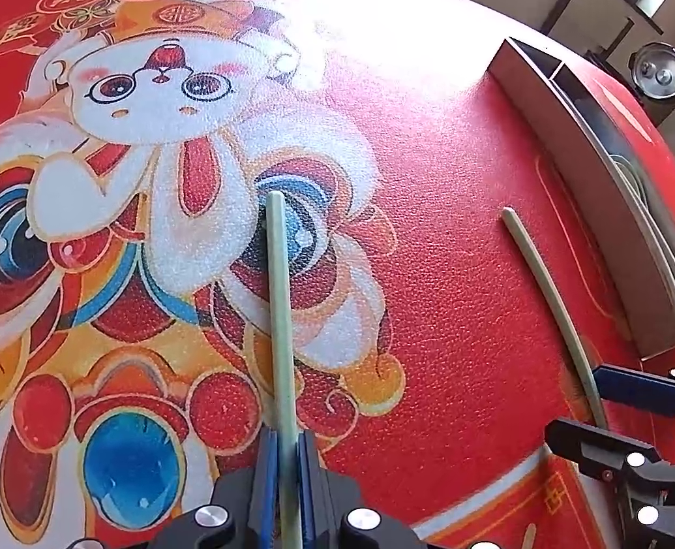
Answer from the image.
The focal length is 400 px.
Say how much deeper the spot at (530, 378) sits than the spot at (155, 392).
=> About 4.7cm
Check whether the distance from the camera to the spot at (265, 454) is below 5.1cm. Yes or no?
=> No
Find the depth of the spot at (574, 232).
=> About 23.2cm
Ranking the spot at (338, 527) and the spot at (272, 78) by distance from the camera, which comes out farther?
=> The spot at (272, 78)
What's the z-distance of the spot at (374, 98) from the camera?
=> About 23.0cm
